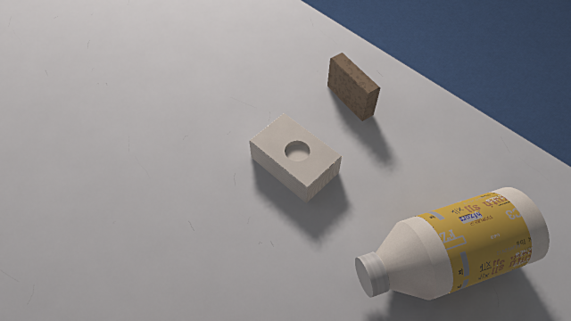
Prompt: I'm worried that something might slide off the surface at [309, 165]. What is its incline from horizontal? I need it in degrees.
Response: Approx. 0 degrees

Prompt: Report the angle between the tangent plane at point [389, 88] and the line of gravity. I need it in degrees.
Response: Approx. 90 degrees

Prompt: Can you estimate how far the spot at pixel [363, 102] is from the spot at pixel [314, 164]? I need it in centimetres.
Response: Approx. 8.7 cm

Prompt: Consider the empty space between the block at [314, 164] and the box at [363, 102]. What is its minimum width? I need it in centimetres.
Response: Approx. 6.2 cm

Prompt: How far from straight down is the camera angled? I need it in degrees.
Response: Approx. 34 degrees

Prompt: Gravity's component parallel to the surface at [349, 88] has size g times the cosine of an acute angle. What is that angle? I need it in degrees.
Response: Approx. 0 degrees

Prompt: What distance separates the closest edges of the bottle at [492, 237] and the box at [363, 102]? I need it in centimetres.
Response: Approx. 12.4 cm

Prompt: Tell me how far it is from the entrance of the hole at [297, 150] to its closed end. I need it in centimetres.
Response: Approx. 0.6 cm

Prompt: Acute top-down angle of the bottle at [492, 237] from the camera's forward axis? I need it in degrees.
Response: Approx. 72 degrees

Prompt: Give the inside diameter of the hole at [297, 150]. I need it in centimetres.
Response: Approx. 2.3 cm

